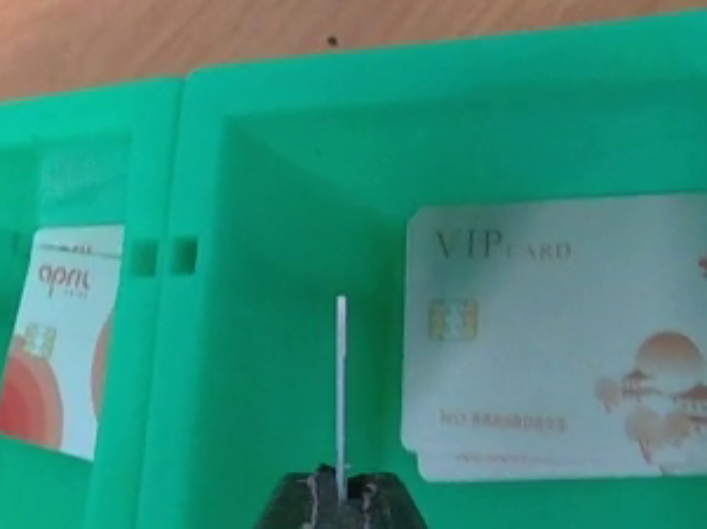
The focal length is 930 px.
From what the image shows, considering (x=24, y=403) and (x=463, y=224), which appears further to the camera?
(x=24, y=403)

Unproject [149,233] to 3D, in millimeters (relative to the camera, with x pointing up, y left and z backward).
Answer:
(5, 36, -162)

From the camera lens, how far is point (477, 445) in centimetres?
19.8

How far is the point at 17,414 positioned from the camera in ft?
0.843

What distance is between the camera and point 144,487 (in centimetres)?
15.1

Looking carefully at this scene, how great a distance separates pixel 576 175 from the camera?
0.183 m

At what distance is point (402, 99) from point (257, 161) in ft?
0.109

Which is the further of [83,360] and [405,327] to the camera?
[83,360]

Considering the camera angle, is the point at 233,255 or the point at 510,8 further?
the point at 510,8

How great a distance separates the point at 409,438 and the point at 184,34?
14.1cm

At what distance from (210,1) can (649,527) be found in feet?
0.605

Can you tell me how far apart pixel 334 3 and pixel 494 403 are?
0.119 meters

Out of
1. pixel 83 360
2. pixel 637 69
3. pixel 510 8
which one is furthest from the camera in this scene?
pixel 83 360

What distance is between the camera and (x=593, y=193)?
195mm

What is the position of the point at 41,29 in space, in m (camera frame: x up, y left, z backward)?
(0.078, 0.104, -0.299)

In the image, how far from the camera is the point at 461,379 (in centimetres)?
20.1

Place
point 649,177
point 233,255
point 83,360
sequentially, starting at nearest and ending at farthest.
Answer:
point 233,255 < point 649,177 < point 83,360

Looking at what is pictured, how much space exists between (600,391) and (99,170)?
11.5 centimetres

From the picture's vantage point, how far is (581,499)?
0.197 meters

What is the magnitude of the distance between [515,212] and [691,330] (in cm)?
4.4

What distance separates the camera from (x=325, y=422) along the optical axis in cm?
18.7

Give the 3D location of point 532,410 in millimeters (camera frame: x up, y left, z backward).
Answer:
(-30, -37, -194)

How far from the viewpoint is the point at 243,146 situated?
0.163 metres
